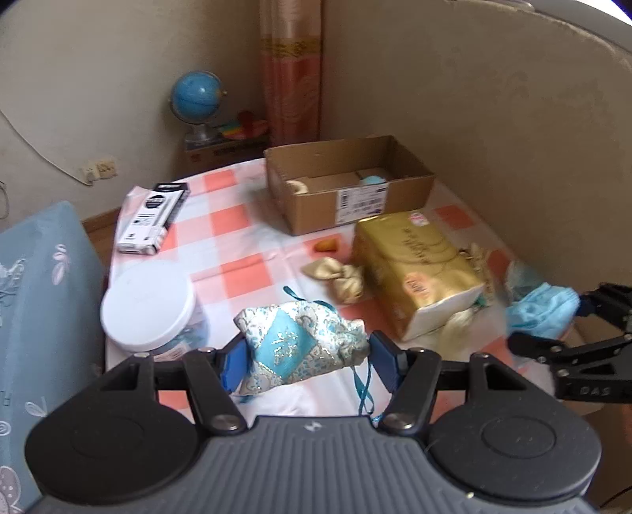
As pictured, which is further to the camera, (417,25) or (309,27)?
(309,27)

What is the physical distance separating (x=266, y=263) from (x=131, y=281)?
0.546 feet

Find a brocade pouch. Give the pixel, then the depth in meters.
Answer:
[299, 344], 0.135 meters

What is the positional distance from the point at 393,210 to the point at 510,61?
1.010ft

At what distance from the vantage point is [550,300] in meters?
0.182

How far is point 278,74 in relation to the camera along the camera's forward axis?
762 millimetres

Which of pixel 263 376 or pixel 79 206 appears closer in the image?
pixel 263 376

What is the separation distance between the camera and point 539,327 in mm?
173

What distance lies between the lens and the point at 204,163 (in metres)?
1.025

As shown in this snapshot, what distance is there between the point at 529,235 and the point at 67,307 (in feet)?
3.257

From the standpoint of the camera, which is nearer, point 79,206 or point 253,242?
point 253,242

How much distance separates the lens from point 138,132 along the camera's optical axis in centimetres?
100.7

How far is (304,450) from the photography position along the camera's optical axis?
0.052 m

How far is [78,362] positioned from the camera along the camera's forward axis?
0.536 metres

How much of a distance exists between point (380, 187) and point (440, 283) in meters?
0.168

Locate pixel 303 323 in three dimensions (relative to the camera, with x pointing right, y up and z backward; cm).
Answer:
(-0.4, -2.7, -13.7)

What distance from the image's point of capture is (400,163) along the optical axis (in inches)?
18.61

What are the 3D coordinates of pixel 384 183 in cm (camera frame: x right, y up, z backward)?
(9.5, 11.0, -37.6)
